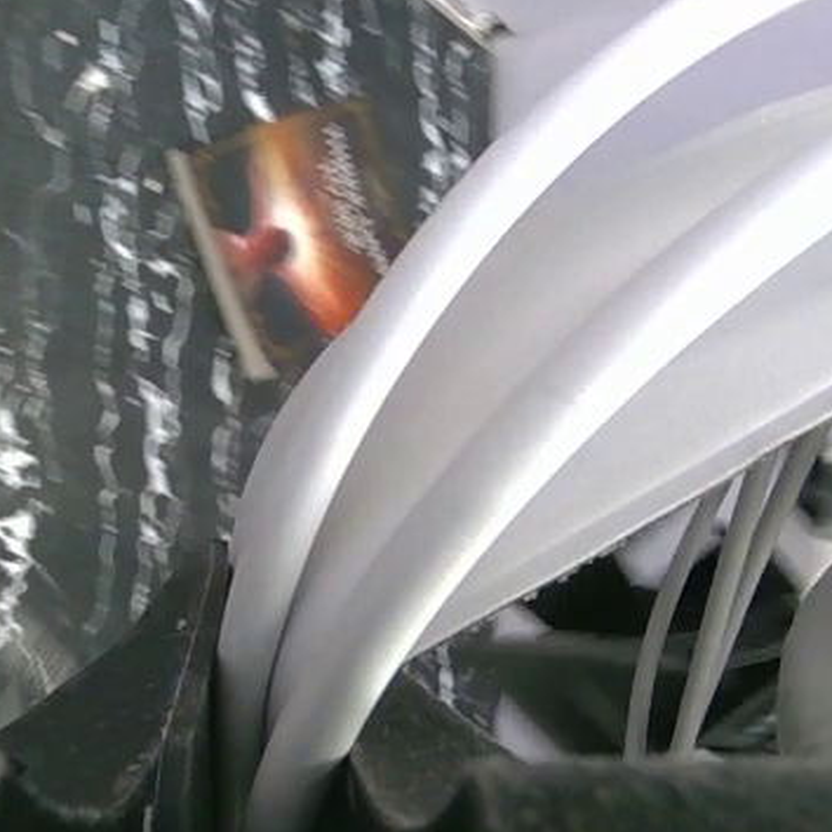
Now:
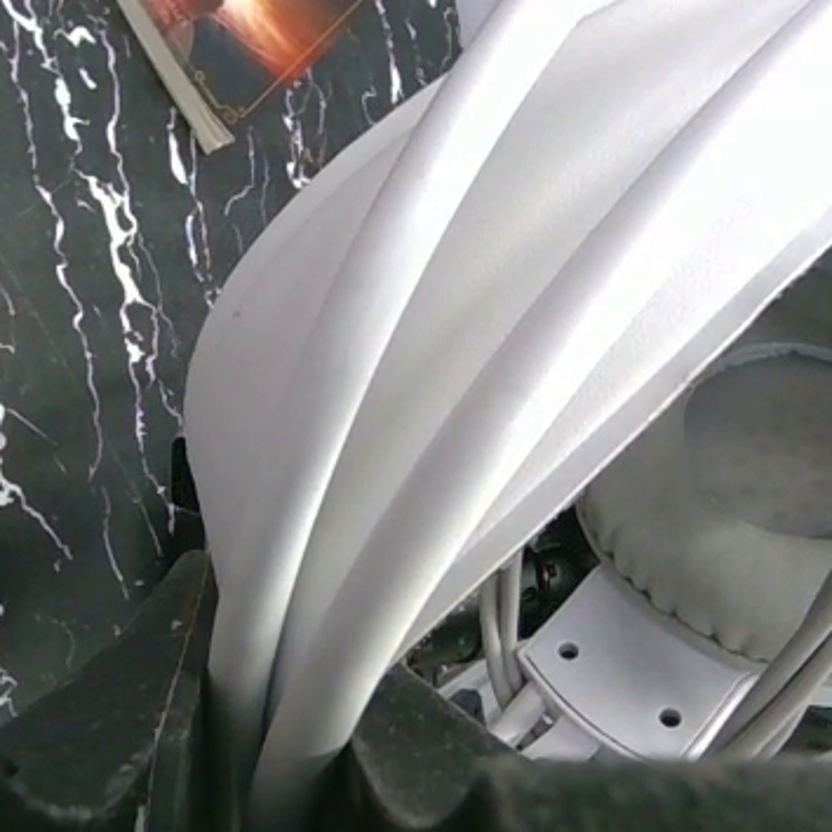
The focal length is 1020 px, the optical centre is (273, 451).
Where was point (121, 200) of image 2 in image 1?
[169, 406]
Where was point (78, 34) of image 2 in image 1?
[164, 267]
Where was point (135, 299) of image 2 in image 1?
[162, 491]
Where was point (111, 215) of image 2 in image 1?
[156, 415]
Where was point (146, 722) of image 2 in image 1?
on the gripper
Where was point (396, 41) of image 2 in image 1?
hidden
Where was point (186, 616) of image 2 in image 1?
on the gripper
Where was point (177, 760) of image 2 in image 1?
on the gripper
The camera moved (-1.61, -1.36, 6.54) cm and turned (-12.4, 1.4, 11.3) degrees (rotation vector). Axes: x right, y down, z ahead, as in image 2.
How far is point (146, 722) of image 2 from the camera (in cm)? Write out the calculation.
In image 1: it moves with the camera, so can't triangulate
Depth ≈ 8.6 cm
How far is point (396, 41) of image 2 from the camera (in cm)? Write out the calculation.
In image 1: hidden, so can't triangulate
Depth ≈ 71.1 cm
